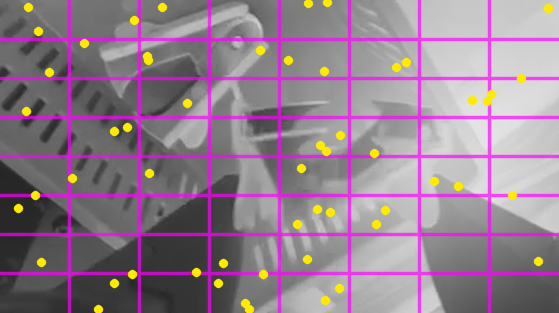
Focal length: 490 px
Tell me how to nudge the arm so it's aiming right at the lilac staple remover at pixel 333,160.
0.2 centimeters left and 1.6 centimeters up.

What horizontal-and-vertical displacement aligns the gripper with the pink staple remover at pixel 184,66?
5.0 centimeters left and 0.8 centimeters up.

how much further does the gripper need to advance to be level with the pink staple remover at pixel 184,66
8.1 centimeters.

